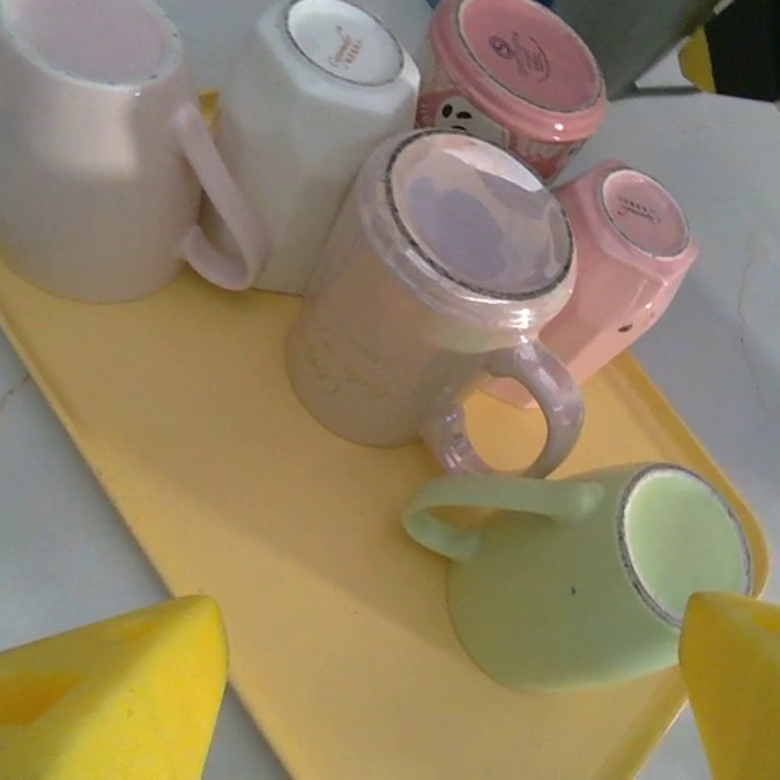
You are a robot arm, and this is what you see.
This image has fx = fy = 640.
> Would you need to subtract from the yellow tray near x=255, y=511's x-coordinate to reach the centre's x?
no
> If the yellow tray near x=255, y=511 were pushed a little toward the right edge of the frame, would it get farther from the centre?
no
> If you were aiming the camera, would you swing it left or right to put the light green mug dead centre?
right
